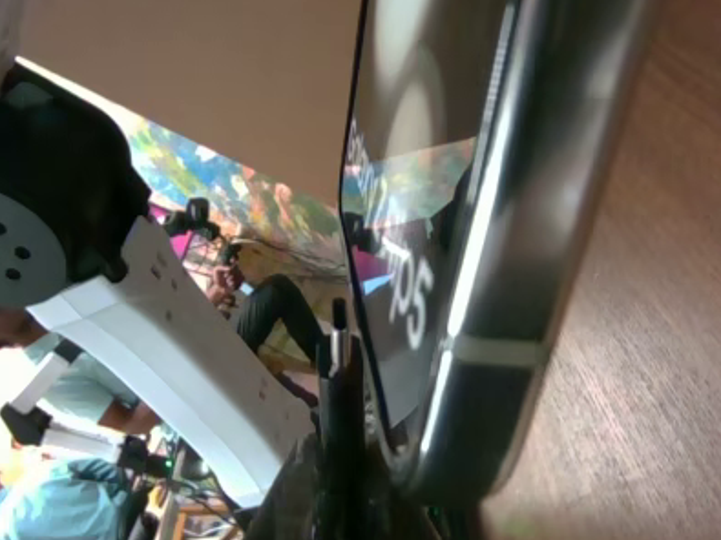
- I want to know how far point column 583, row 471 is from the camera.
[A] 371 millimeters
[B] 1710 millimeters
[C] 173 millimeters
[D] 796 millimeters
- [A]
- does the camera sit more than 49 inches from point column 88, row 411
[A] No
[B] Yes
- [B]
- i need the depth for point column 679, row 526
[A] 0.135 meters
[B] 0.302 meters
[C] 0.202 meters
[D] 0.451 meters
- [B]
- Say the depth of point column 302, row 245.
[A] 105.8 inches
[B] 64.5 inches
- [A]
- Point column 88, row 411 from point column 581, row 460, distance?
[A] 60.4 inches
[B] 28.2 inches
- [A]
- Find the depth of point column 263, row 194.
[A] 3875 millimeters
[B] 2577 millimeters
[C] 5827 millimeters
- [B]
